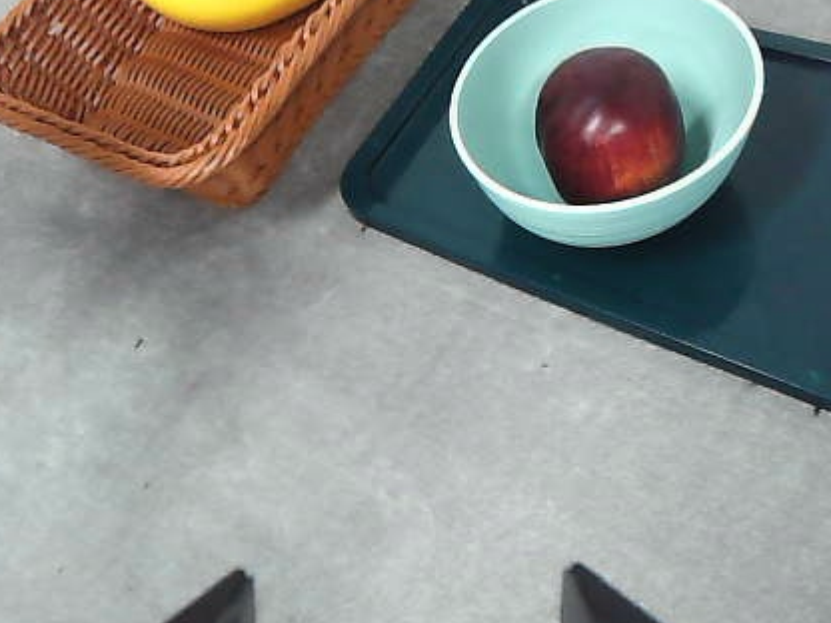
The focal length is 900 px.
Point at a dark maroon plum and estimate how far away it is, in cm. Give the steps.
Pixel: (608, 126)
Edge pixels: (540, 141), (678, 107)
Span in the image = √((678 − 540)² + (141 − 107)²) = 142 px
Real span ≈ 5.4 cm
Distance = focal length × real span ÷ span in the image = 900 × 5.4 ÷ 142 = 34.2 cm
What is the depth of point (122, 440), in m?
0.41
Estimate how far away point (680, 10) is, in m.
0.37
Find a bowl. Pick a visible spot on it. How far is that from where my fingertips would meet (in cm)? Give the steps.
Where the fingertips would meet: at (410, 597), depth ≈ 12.3 cm
Bowl: at (714, 54), depth ≈ 36.3 cm
Forward = object depth − fingertip depth = 36.3 − 12.3 = 24.0 cm
Right of the fingertips ≈ 12.4 cm
Down from the fingertips ≈ -16.1 cm
Total distance = √(forward² + right² + down²) = √(24.0² + 12.4² + (-16.1)²) = 31.4 cm
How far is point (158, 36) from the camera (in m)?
0.53
